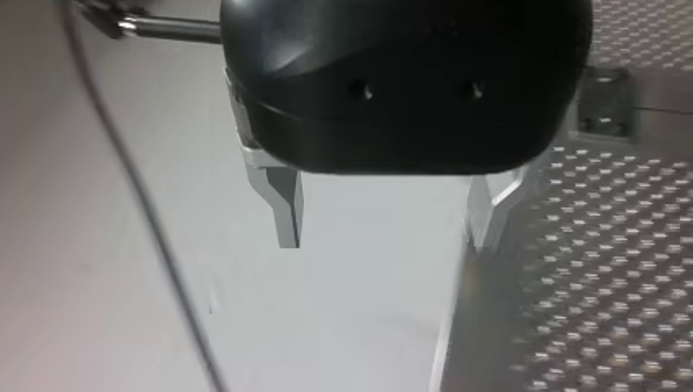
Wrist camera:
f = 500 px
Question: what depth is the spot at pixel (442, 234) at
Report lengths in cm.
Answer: 42.7

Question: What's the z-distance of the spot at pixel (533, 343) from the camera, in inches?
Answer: 13.7

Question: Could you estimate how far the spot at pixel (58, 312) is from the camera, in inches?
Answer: 16.3

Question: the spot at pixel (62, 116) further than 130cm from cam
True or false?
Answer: False

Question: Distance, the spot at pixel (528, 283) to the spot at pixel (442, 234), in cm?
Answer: 8.4

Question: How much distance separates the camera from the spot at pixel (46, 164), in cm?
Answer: 53.4

